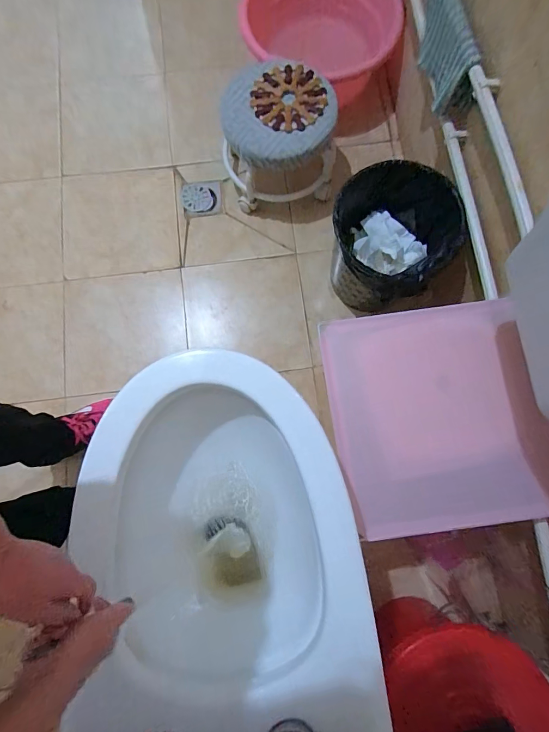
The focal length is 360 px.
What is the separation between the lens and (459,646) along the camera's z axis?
547 mm

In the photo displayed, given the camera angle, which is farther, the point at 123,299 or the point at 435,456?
the point at 123,299

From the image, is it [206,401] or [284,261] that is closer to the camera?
[206,401]

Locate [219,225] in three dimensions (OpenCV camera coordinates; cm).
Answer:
(-14.4, -36.6, 94.6)

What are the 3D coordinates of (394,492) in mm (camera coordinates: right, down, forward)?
(190, 199, 572)

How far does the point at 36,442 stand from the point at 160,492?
242mm

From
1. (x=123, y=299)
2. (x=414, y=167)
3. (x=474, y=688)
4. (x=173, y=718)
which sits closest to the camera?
(x=173, y=718)

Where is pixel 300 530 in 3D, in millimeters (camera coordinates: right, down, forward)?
(43, 273, 600)

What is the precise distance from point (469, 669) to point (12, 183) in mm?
1427

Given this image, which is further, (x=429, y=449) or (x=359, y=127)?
(x=359, y=127)

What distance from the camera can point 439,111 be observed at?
2.204 ft

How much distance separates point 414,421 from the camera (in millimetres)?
586

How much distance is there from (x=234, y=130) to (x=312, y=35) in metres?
0.540

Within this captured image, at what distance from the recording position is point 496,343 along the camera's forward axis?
58.2 cm

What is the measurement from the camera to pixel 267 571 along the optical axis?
0.591m

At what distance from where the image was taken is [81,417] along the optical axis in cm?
77.6

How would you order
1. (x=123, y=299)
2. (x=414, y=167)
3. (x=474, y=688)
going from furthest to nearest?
1. (x=123, y=299)
2. (x=414, y=167)
3. (x=474, y=688)

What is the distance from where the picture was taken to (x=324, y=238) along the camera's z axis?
2.997ft

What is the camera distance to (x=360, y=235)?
801 millimetres

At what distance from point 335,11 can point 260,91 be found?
1.511 feet

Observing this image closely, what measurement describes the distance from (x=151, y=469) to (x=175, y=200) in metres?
0.723

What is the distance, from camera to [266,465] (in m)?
0.603

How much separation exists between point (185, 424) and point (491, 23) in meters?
0.817
